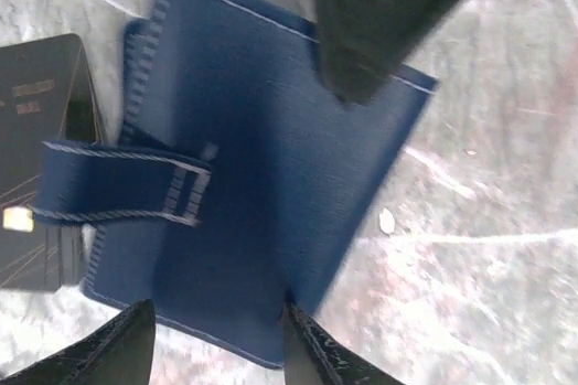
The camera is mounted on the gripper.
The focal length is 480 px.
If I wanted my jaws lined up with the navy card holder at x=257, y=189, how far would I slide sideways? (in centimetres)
Right 1.2 centimeters.
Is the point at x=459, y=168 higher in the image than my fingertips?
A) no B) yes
B) yes
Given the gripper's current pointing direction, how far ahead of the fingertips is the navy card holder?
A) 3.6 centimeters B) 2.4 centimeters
B) 2.4 centimeters
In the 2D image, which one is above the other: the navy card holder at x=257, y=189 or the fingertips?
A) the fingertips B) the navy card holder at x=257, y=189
B) the navy card holder at x=257, y=189
